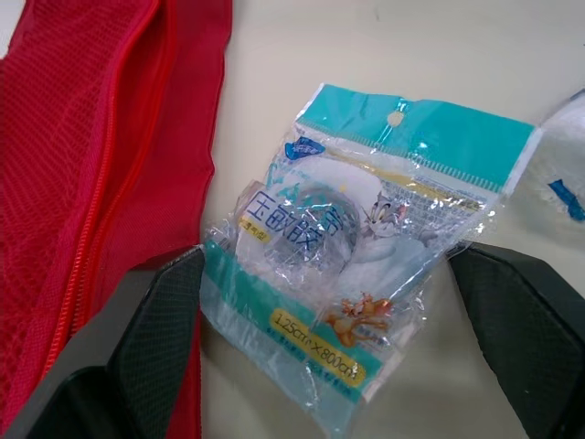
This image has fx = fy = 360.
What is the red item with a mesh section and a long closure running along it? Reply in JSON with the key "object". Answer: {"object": "zippered mesh pouch"}
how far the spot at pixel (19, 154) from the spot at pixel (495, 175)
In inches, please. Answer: About 6.8 inches.
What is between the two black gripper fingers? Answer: A clear packet with printed labels
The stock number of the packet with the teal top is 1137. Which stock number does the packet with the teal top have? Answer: The packet with the teal top has stock number 1137.
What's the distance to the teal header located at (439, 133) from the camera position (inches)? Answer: 3.9 inches from the camera.
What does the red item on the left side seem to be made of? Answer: It seems to be made of fabric, part of it a mesh.
